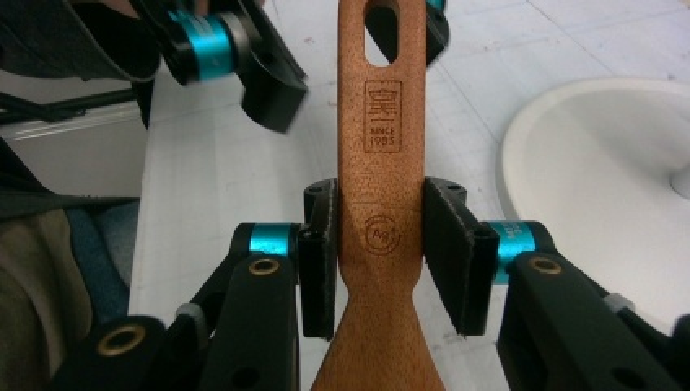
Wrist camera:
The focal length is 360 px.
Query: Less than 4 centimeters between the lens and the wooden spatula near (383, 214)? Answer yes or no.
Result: No.
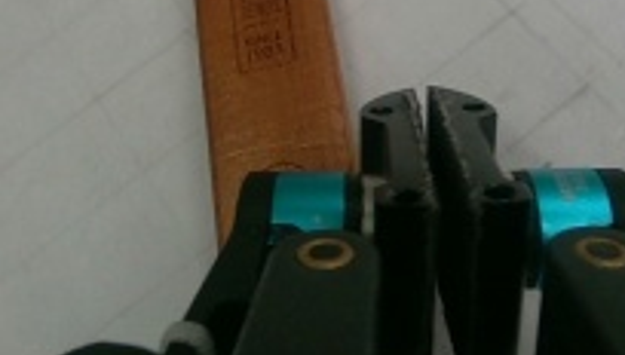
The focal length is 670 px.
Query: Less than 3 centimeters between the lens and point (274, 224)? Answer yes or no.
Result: No.
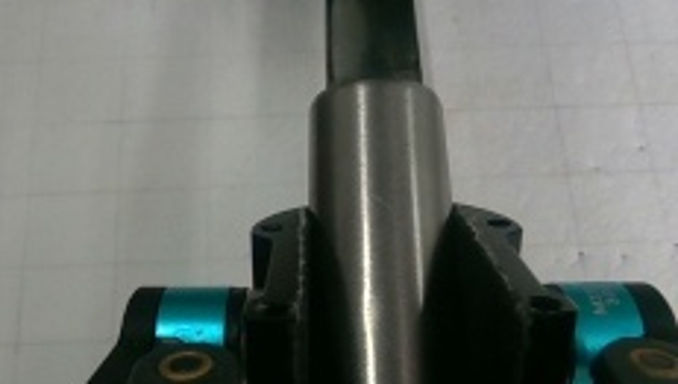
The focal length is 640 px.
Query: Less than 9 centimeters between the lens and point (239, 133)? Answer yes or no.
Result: No.
